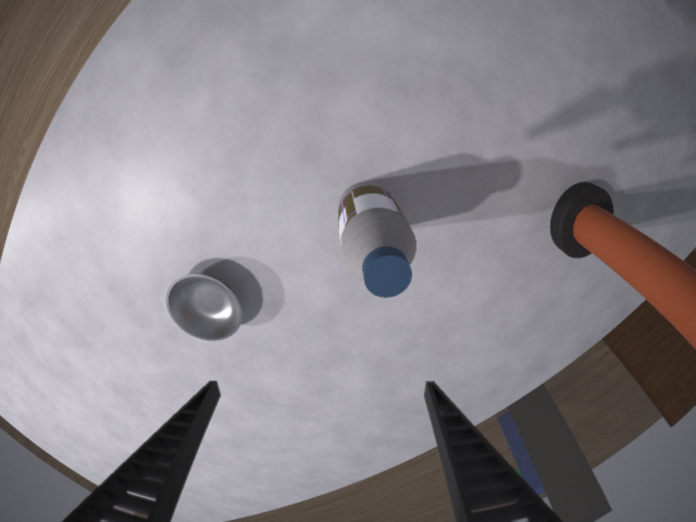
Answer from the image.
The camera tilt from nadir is 28 deg.
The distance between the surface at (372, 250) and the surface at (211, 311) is 9.2 inches.
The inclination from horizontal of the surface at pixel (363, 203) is 90 deg.
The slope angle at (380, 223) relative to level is 61 deg.
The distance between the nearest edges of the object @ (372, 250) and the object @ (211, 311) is 5.0 inches.
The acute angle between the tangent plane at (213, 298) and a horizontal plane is 0 deg.
